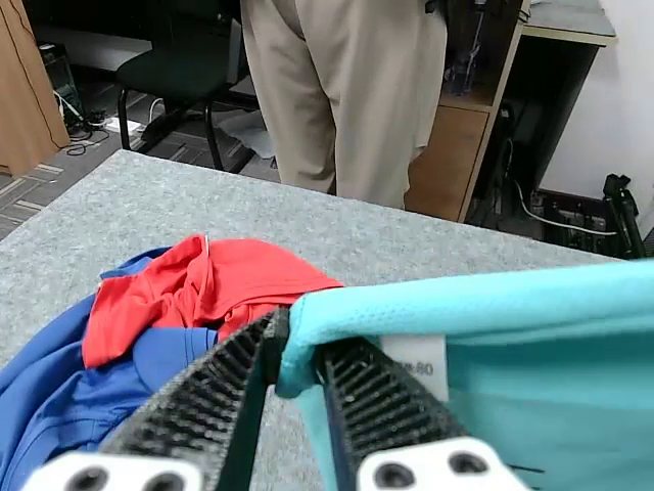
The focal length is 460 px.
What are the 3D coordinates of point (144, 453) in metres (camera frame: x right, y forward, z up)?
(-0.028, 0.077, -0.035)

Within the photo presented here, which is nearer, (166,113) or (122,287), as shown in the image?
(122,287)

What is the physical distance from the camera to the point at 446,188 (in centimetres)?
124.6

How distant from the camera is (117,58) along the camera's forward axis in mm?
2188

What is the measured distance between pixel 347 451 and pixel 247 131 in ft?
6.335

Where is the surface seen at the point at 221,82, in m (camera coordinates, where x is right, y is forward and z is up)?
(-0.296, 1.469, 0.495)

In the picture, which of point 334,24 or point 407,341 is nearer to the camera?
point 407,341

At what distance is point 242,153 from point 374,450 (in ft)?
5.904

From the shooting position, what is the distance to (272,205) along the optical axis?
62.8cm

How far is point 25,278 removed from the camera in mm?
544

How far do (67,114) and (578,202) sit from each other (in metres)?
2.010

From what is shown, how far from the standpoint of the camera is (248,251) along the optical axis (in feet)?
1.714

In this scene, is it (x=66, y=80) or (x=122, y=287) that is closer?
(x=122, y=287)

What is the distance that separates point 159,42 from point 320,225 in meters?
1.538

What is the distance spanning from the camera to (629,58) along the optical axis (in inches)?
45.40

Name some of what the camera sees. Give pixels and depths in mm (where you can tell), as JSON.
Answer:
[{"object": "teal shirt", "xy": [491, 349]}, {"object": "blue shirt", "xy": [61, 410], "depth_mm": 391}]

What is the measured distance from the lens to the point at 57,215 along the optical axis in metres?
0.634

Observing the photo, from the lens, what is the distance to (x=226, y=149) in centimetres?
184.3
